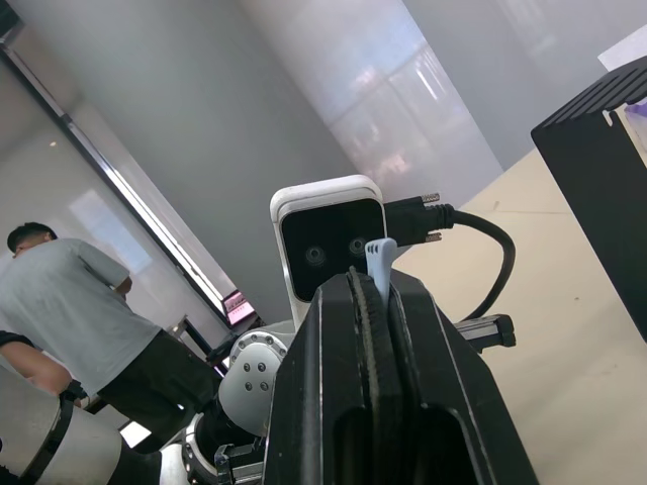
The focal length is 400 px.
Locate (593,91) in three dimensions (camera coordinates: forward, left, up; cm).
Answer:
(19.6, -13.6, 7.5)

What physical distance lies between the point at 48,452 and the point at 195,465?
3.39 inches

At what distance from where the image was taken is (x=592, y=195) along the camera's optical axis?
206mm

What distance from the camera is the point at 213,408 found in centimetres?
25.9

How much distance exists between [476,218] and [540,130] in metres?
0.068

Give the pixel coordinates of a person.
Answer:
(62, 323)

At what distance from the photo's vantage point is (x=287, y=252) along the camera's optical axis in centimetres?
15.7

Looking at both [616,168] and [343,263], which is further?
[616,168]

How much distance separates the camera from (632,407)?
232 mm

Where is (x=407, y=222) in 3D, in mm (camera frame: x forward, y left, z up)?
(168, -36, 7)

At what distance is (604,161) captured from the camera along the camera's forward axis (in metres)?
0.192

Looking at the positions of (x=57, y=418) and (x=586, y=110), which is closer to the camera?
(x=586, y=110)

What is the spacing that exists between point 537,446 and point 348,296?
249 mm

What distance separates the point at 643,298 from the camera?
0.728 feet

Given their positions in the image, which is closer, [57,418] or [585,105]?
[585,105]

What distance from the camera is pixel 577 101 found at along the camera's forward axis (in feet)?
0.663

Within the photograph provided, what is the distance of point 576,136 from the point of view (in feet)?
0.638

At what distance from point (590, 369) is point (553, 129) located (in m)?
0.176
